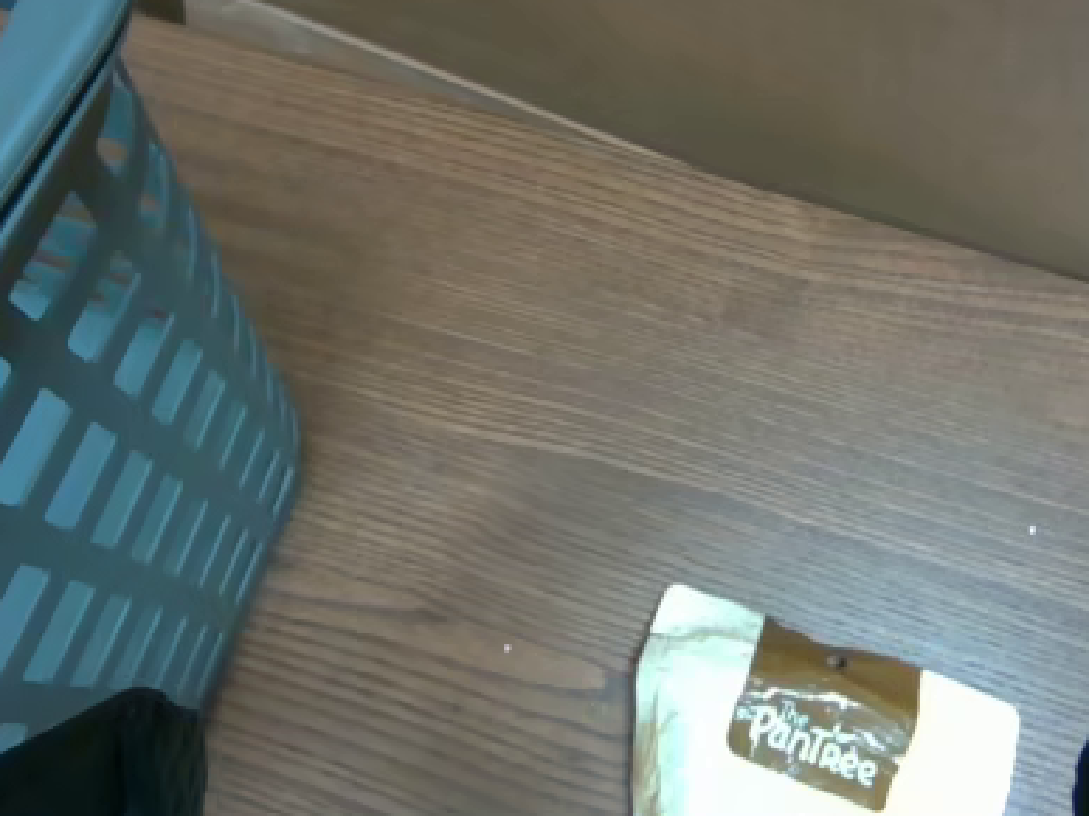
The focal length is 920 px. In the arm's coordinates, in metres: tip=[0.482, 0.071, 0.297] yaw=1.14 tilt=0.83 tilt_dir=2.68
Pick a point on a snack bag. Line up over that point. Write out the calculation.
Snack bag: pixel (825, 758)
Where the gripper would land: (602, 773)
Error right in the picture ≈ 0.087 m
Error up in the picture ≈ 0.006 m
Picture right, in the arm's axes = (cos(yaw), sin(yaw)) = (cos(1.14), sin(1.14)) = (0.418, 0.909)
Picture up, in the arm's axes = (-sin(yaw), cos(yaw)) = (-0.909, 0.418)
Move = error right · picture right + error up · picture up = 0.087 · (0.418, 0.909) + 0.006 · (-0.909, 0.418) = (0.031, 0.082) m
Goal = tip + move = (0.482, 0.071) + (0.031, 0.082) = (0.513, 0.153) m
Distance to move = √(0.031² + 0.082²) = 0.088 m
Lined up before moving (within 0.02 m)? 0.088 ≥ 0.02, so no
